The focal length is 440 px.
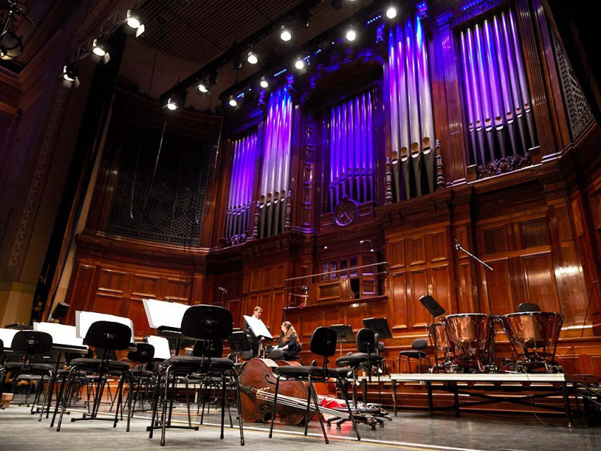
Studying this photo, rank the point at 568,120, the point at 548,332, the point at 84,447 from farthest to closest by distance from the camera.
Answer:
the point at 568,120 > the point at 548,332 > the point at 84,447

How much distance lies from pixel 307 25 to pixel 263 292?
5894 millimetres

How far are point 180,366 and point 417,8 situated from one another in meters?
9.14

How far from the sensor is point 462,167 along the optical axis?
8007 millimetres

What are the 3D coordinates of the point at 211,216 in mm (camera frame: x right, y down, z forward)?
(-2508, -247, 12260)

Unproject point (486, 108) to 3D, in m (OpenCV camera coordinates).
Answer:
(3.45, -2.16, 8.13)

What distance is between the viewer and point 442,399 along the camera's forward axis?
6110 millimetres

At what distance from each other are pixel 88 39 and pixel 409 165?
729 centimetres

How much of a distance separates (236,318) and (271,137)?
182 inches

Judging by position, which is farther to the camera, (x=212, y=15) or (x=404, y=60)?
(x=212, y=15)

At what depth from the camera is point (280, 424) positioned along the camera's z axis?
14.3ft

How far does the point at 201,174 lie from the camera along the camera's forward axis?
12665 millimetres

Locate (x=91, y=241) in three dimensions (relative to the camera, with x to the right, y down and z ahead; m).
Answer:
(-5.17, 0.39, 10.79)

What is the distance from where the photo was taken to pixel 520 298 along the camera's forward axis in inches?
277

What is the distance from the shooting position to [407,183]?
8349mm

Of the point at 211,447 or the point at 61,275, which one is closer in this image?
the point at 211,447

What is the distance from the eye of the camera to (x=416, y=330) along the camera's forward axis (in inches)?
293

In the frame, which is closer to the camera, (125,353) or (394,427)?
(394,427)

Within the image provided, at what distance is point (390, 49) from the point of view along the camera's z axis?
9677 millimetres

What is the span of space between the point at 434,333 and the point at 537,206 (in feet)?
10.4

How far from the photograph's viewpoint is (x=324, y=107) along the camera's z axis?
1138 cm

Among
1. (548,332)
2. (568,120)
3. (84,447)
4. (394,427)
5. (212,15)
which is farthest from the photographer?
(212,15)

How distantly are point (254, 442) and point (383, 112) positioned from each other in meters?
8.53
